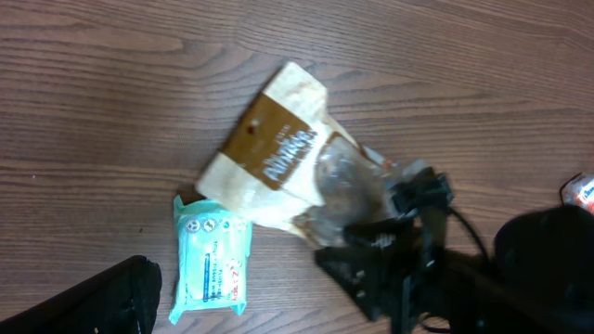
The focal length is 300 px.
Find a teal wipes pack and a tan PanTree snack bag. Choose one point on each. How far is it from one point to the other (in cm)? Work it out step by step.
Teal wipes pack: at (213, 232), depth ≈ 29.1 cm
Tan PanTree snack bag: at (290, 171), depth ≈ 30.5 cm
Difference across the image ≈ 9.4 cm
Depth difference = 30.5 - 29.1 = 1.4 cm
Straight-line distance = √(difference across the image² + depth difference²) = √(9.4² + 1.4²) = 9.5 cm
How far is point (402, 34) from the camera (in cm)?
34.1
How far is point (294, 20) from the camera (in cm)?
30.5
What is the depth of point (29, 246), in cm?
27.0
